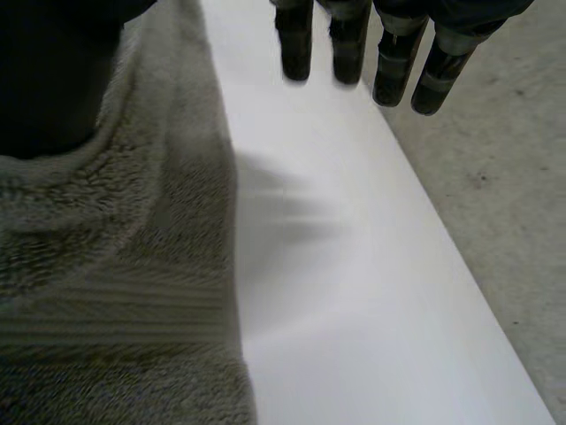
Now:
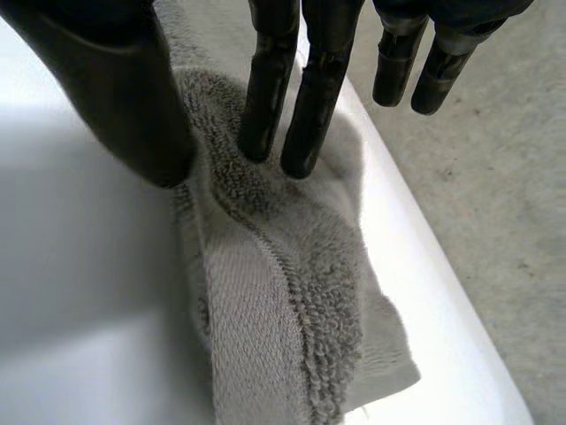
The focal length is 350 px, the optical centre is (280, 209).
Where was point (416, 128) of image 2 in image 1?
[439, 120]
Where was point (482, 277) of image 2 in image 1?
[536, 324]
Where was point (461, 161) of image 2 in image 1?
[499, 160]
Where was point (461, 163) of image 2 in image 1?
[499, 163]
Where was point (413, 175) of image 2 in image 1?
[435, 182]
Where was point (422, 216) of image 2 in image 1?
[446, 235]
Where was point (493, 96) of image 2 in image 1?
[545, 67]
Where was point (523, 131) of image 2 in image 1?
out of view
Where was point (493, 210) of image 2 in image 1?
[550, 227]
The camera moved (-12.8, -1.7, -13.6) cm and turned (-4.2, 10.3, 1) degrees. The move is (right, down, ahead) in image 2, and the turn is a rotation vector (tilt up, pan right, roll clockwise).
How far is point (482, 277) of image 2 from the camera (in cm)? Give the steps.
Same point in image 1: (536, 324)
Lens distortion: small
Without the rotation = (536, 324) rotated by (4.2, -10.3, -1) degrees = (448, 283)
Shift in x = 448 − 482 = -34 px
Pixels from centre = 448 − 280 = 168 px
Depth = (focal length × move right − pixels from centre × move ahead) / shift = (350 × (-12.8) − 168 × (-13.6)) / (-34) = (-4480 − (-2284.8)) / (-34) = -2195.2 / (-34) = 64.6 cm
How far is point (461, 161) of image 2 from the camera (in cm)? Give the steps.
Same point in image 1: (499, 160)
Lens distortion: small
Without the rotation = (499, 160) rotated by (4.2, -10.3, -1) degrees = (421, 136)
Shift in x = 421 − 461 = -40 px
Pixels from centre = 421 − 280 = 141 px
Depth = (focal length × move right − pixels from centre × move ahead) / shift = (350 × (-12.8) − 141 × (-13.6)) / (-40) = (-4480 − (-1917.6)) / (-40) = -2562.4 / (-40) = 64.1 cm
